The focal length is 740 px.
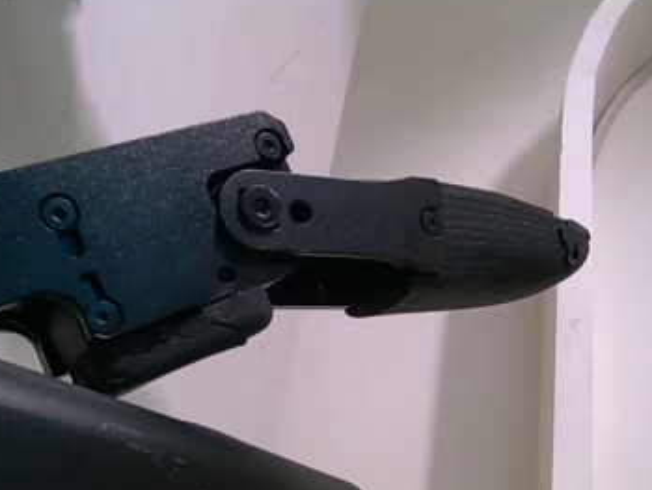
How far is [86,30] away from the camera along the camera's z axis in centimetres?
33.9

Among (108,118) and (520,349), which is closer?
(108,118)

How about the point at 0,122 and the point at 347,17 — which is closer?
the point at 0,122

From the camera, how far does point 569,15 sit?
3.842ft

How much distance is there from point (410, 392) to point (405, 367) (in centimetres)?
3.6

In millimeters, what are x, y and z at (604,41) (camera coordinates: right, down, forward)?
(343, -249, 929)

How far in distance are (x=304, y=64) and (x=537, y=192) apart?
535 millimetres

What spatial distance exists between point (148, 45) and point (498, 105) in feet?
2.757

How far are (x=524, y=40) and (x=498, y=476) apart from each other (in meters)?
0.670

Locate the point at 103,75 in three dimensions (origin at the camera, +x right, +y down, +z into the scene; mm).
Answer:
(-107, -81, 355)

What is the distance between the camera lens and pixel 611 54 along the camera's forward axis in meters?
0.973

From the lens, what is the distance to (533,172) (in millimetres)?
1110

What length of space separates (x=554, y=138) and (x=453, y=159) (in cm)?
15.3

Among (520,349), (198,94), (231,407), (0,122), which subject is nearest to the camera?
(0,122)

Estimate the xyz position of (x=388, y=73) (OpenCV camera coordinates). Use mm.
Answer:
(98, -269, 1188)

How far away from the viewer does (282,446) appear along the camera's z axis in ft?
2.480

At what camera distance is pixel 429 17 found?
1.215m

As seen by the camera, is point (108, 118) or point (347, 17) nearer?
point (108, 118)

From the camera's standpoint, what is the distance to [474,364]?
1001mm

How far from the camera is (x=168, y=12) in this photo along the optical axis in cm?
42.0

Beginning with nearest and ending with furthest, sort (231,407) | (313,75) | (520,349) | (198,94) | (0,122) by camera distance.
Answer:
(0,122), (198,94), (231,407), (313,75), (520,349)

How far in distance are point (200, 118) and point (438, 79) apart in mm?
772

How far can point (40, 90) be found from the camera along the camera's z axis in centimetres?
30.7
